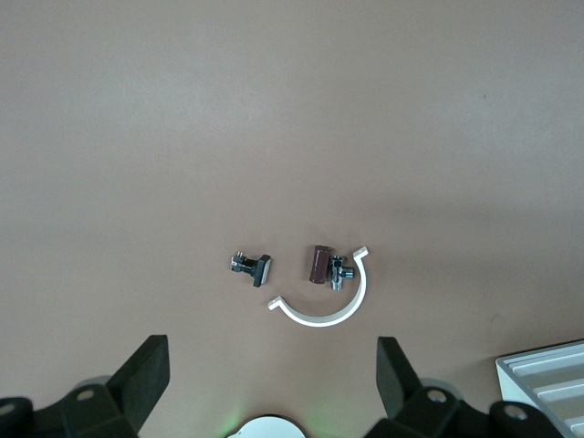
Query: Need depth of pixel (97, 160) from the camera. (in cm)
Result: 59.7 centimetres
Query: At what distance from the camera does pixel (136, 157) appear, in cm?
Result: 59.4 centimetres
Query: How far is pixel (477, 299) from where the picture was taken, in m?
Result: 0.625 metres
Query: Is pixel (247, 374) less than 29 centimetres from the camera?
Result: no
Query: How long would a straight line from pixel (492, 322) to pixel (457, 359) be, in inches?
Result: 3.6 inches
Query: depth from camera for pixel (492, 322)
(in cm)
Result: 63.3 centimetres
